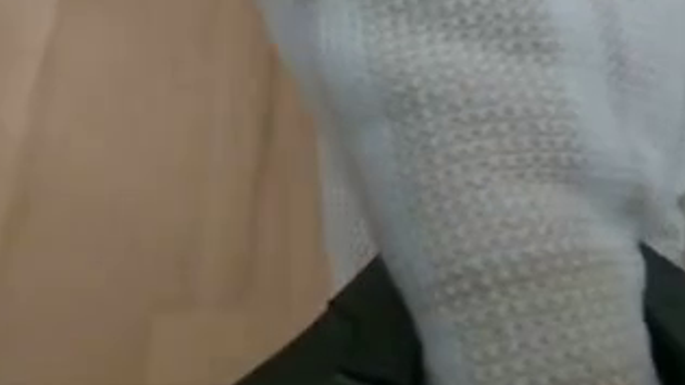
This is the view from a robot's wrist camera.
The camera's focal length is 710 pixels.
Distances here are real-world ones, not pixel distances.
Question: Between the point at (525, 357) and the point at (425, 90), how far is it?
Answer: Roughly 3 centimetres.

Question: Please tell me whether the point at (190, 249) or the point at (425, 90) is farther from the camera.
Answer: The point at (190, 249) is further.

Question: Find which of the point at (205, 64) and the point at (459, 51) lies farther from the camera.
Answer: The point at (205, 64), it's more distant.

Question: Compute the depth of the towel at (516, 122) in camera coordinates.
Answer: Maybe 7 centimetres.

